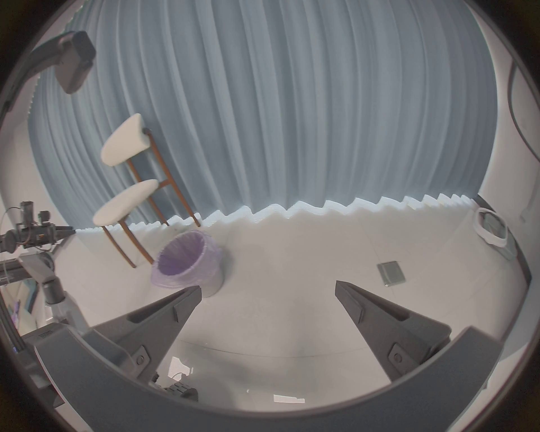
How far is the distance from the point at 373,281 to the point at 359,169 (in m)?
0.59

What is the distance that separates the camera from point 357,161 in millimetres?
690

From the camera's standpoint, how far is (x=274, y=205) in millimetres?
1015

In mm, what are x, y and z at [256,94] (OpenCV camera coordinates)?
(-65, -575, 565)

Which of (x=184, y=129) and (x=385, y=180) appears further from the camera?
(x=385, y=180)

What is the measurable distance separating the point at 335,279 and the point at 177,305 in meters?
0.64

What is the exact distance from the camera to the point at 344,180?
0.80 meters

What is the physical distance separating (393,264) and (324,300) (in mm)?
384

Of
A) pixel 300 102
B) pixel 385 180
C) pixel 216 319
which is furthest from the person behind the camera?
pixel 385 180

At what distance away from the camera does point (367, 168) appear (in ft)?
2.43

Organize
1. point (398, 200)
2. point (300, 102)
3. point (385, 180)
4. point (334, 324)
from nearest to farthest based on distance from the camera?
point (334, 324) < point (300, 102) < point (385, 180) < point (398, 200)

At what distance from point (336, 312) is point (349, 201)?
66.9 cm

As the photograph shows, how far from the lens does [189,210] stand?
91.5 cm

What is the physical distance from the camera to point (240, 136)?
64.8 centimetres

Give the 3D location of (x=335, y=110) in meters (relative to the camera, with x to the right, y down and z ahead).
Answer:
(0.308, -0.498, 0.558)

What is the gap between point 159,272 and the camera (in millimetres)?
423

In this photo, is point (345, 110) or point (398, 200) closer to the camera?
point (345, 110)

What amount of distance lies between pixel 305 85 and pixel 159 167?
94.0cm

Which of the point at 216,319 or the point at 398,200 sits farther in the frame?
the point at 398,200

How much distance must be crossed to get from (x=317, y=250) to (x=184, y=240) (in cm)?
62.3

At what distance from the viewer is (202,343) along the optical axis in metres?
0.42

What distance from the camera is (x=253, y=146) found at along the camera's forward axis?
0.72m

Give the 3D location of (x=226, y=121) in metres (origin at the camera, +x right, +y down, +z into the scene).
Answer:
(-0.200, -0.440, 0.591)
